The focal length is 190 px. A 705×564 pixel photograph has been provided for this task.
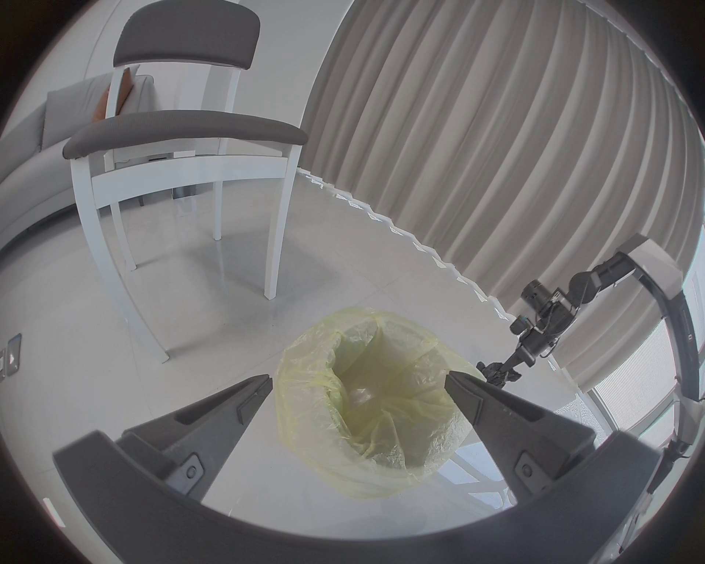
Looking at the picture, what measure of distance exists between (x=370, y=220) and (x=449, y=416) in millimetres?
1337

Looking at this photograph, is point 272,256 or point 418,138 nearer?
point 272,256

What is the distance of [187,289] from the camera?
458 millimetres

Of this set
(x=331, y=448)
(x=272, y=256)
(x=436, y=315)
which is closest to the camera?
(x=331, y=448)

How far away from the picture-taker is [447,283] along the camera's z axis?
41.60 inches

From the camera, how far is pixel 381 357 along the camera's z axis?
0.335 m

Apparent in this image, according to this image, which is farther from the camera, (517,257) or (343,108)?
(343,108)

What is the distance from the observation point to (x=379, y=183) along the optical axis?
137.0 centimetres

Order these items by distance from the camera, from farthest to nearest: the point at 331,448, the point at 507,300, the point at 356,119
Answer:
1. the point at 356,119
2. the point at 507,300
3. the point at 331,448

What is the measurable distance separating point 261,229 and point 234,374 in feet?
2.154

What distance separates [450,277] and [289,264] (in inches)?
38.24

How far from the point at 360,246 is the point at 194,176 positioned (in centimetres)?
85.1

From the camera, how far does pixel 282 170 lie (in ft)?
1.050

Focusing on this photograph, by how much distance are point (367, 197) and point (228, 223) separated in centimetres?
110.3

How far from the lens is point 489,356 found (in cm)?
70.1

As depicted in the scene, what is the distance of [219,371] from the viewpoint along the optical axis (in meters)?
0.354

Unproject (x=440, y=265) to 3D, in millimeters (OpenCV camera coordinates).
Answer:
(598, -122, 1225)

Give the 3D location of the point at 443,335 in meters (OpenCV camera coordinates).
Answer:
(0.366, 0.209, 0.707)

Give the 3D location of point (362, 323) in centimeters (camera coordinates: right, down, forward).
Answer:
(1.5, 6.2, 28.9)

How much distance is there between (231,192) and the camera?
3.238 ft

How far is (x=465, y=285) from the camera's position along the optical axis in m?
1.138

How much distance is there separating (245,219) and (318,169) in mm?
1183

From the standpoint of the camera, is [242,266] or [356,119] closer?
[242,266]
